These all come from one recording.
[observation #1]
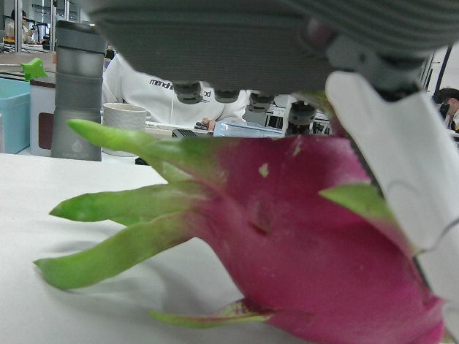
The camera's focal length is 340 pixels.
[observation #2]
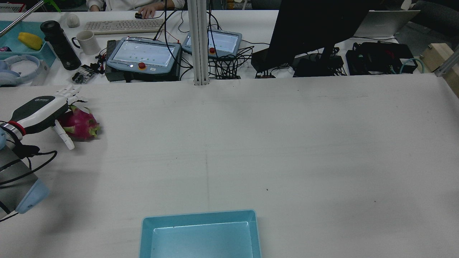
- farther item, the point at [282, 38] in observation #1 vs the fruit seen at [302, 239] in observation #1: The fruit seen at [302, 239] in observation #1.
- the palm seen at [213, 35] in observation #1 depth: 84 millimetres.
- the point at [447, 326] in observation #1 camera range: 89 millimetres.
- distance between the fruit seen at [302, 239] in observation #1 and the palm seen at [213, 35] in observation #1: 77 millimetres.
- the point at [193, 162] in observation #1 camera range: 140 millimetres.
